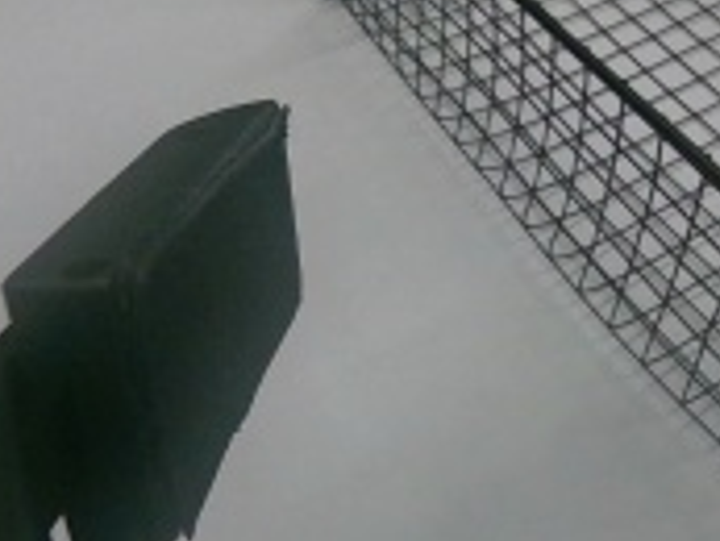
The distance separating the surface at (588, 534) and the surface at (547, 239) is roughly 0.085 meters.
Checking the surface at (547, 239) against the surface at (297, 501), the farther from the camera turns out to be the surface at (547, 239).
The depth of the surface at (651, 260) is 0.237 meters.
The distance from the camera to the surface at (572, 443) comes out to 0.212 meters.
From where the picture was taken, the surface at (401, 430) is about 0.222 meters away.
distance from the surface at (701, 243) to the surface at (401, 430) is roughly 0.098 meters
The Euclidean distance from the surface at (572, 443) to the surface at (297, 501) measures 0.064 meters.
